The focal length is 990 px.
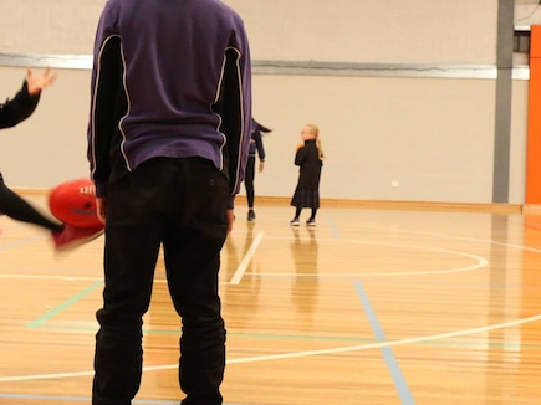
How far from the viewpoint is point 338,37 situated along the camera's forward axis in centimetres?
1792

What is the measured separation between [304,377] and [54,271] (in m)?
3.85

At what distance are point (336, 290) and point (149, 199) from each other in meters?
4.37

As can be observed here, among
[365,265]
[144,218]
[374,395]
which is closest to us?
[144,218]

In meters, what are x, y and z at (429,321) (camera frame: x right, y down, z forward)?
(0.91, 0.68, 5.83)

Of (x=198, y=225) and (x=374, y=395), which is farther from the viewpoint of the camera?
(x=374, y=395)

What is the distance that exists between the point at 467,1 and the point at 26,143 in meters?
8.40

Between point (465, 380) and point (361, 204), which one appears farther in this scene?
point (361, 204)

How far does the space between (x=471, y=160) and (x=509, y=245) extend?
7.10 metres

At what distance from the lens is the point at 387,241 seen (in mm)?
11227

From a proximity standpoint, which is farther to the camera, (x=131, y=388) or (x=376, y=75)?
(x=376, y=75)

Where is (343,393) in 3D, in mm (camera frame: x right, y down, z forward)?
(283, 743, 3929)

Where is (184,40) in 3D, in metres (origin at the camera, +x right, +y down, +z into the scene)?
(-0.24, -0.46, 2.79)

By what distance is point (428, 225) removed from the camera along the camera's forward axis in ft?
46.0

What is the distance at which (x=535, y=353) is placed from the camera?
4928 millimetres

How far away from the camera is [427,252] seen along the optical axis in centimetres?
1007

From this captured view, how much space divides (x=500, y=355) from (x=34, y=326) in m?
2.37

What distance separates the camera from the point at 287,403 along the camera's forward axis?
12.2ft

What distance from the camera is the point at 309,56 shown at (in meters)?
18.0

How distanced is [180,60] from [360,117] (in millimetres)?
15434

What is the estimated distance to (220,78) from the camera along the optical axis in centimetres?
284

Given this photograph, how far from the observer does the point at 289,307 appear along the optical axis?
20.2 feet

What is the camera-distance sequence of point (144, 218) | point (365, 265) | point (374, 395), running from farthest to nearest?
point (365, 265) > point (374, 395) > point (144, 218)
